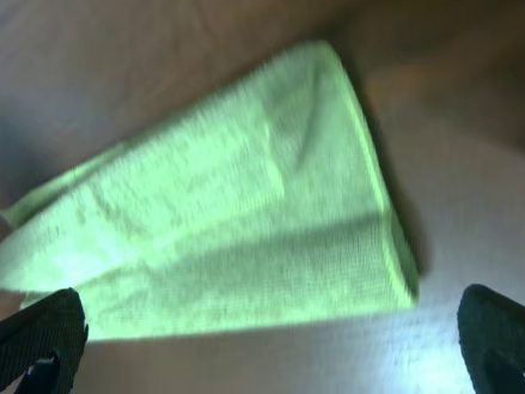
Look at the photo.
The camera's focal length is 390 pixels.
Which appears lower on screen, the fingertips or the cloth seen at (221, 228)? The fingertips.
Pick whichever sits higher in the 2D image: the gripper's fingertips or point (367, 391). The gripper's fingertips.
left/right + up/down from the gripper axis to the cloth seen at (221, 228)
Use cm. 2.3cm left and 4.0cm down.
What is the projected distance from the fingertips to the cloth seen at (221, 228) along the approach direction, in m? 0.105m.
